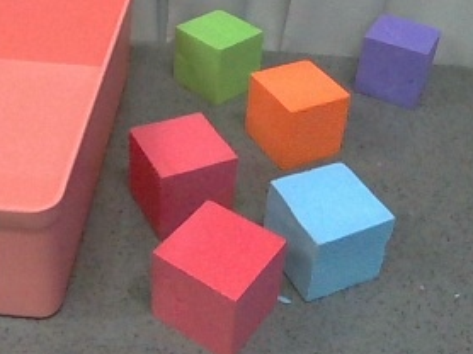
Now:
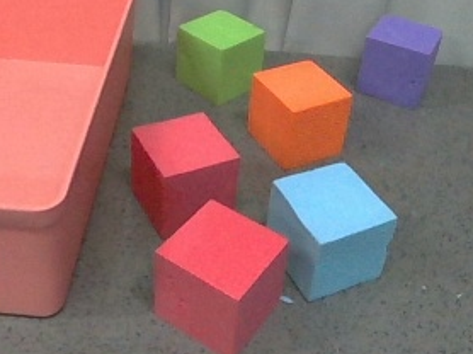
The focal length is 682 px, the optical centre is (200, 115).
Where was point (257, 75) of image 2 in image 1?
[255, 75]
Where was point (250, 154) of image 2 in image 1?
[248, 154]
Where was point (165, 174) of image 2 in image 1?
[163, 174]
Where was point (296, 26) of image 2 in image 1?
[294, 25]
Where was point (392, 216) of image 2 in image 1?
[389, 217]
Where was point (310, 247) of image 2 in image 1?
[308, 248]
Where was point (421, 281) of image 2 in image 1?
[419, 281]
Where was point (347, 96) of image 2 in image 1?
[345, 95]
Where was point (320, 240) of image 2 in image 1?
[318, 241]
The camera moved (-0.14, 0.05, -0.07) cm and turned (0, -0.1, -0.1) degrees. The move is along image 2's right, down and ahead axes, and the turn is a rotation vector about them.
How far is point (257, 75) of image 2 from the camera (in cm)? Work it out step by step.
Match in image 1: (255, 75)
Lens distortion: small
Without the rotation = (255, 75) rotated by (0, 0.1, 0.1) degrees = (256, 75)
Shift in x = 256 - 257 = -1 px, too small to triangulate
Depth by eye ≈ 57.2 cm
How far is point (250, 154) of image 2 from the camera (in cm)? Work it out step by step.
Match in image 1: (248, 154)
Lens distortion: small
Without the rotation = (248, 154) rotated by (0, 0.1, 0.1) degrees = (249, 154)
Shift in x = 249 - 250 = -1 px, too small to triangulate
Depth by eye ≈ 58.2 cm
